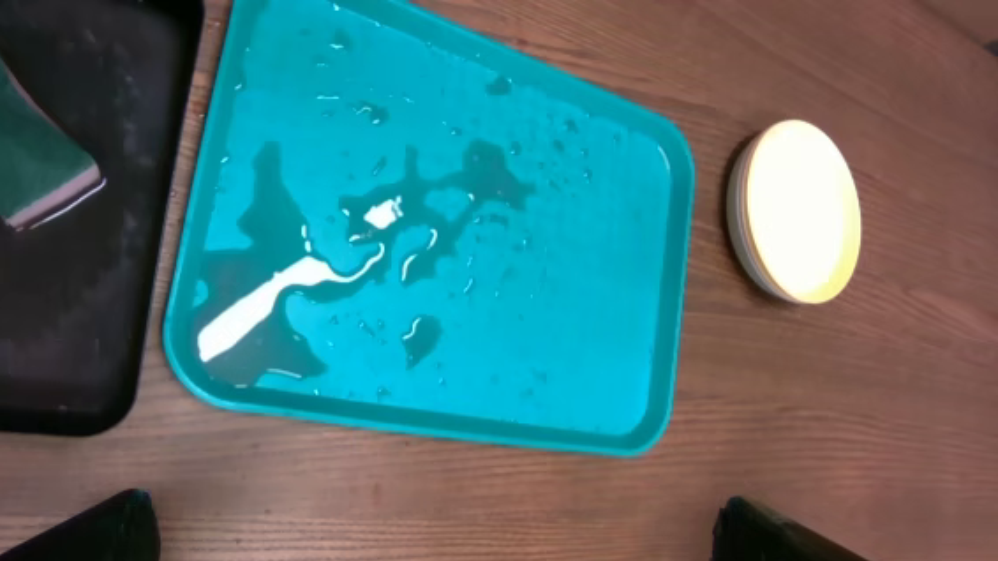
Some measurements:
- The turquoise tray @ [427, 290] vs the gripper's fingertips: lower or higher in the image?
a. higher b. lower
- a.
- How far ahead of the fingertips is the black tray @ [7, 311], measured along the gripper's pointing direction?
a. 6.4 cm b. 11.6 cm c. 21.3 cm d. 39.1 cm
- c.
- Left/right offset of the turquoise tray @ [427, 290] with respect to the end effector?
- 0.6 cm left.
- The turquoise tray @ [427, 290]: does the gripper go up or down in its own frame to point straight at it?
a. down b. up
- a.
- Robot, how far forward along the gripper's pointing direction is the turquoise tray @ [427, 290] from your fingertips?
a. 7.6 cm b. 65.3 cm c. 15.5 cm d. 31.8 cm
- d.
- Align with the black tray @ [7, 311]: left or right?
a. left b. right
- a.
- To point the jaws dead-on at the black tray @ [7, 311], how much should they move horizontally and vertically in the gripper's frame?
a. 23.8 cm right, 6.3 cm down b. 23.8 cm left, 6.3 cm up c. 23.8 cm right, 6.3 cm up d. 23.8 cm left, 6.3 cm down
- d.
